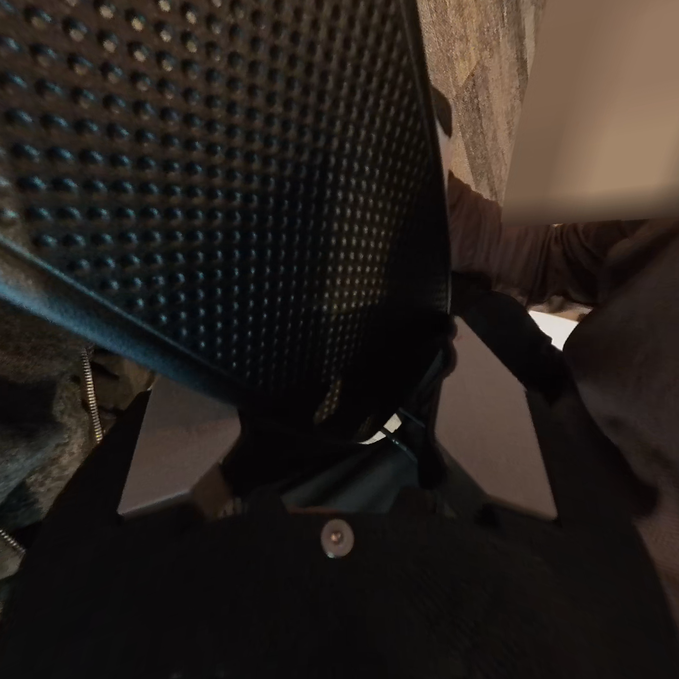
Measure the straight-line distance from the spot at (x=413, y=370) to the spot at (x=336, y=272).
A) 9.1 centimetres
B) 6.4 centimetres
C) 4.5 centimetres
B) 6.4 centimetres
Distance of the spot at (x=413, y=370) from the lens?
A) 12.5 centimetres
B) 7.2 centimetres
A) 12.5 centimetres
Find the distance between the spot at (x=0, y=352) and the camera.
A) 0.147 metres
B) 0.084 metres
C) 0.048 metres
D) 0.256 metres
A) 0.147 metres
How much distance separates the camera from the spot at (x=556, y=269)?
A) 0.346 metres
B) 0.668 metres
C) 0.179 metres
A) 0.346 metres
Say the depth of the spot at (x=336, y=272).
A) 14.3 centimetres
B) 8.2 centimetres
B) 8.2 centimetres
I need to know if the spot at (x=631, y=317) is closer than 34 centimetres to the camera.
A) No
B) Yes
B) Yes
